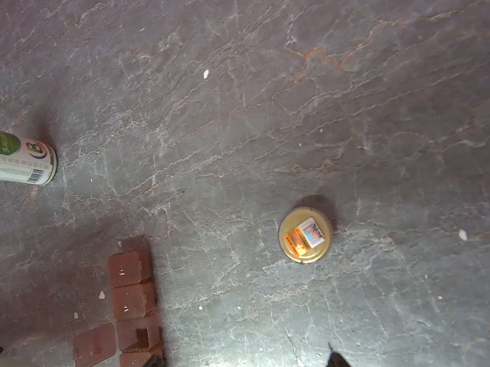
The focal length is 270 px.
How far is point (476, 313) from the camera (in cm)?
16.5
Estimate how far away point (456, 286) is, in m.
0.17
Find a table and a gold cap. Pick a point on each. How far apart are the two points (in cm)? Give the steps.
Table: pixel (441, 134), depth ≈ 17.4 cm
Gold cap: pixel (305, 234), depth ≈ 19.2 cm
Offset across the image ≈ 10.5 cm
Depth offset = 19.2 − 17.4 = 1.8 cm
Straight-line distance = √(offset across the image² + depth offset²) = √(10.5² + 1.8²) = 10.7 cm
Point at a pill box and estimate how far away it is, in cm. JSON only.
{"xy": [133, 293], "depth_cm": 24.4}
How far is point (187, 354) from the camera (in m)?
0.25
